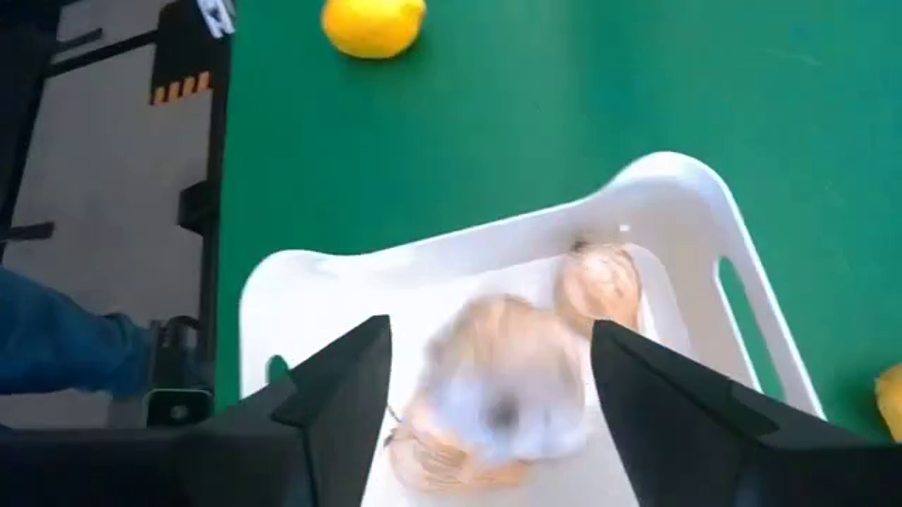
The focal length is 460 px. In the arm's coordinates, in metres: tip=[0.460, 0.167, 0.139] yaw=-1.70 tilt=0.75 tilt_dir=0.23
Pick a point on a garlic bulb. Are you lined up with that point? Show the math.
Garlic bulb: at (599, 286)
Spot straight below the gripper: (559, 375)
Offset right in the image ≈ 0.024 m
Offset up in the image ≈ 0.034 m
Image right, in the arm's axes = (cos(yaw), sin(yaw)) = (cos(-1.70), sin(-1.70)) = (-0.129, -0.992)
Image up, in the arm's axes = (-sin(yaw), cos(yaw)) = (0.992, -0.129)
Move = offset right * image right + offset up * image up = 0.024 * (-0.129, -0.992) + 0.034 * (0.992, -0.129) = (0.031, -0.028) m
Goal = tip + move = (0.460, 0.167) + (0.031, -0.028) = (0.491, 0.139) m
Length of the move = sqrt(0.031^2 + (-0.028)^2) = 0.042 m
Lined up (within 0.02 m)? 0.042 >= 0.02, so no
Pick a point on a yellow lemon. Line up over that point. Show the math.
Yellow lemon: at (371, 27)
Spot straight below the gripper: (559, 375)
Offset right in the image ≈ -0.096 m
Offset up in the image ≈ 0.214 m
Image right, in the arm's axes = (cos(yaw), sin(yaw)) = (cos(-1.70), sin(-1.70)) = (-0.129, -0.992)
Image up, in the arm's axes = (-sin(yaw), cos(yaw)) = (0.992, -0.129)
Move = offset right * image right + offset up * image up = -0.096 * (-0.129, -0.992) + 0.214 * (0.992, -0.129) = (0.225, 0.068) m
Goal = tip + move = (0.460, 0.167) + (0.225, 0.068) = (0.685, 0.235) m
Length of the move = sqrt(0.225^2 + 0.068^2) = 0.235 m
Lined up before the move (within 0.02 m)? 0.235 >= 0.02, so no
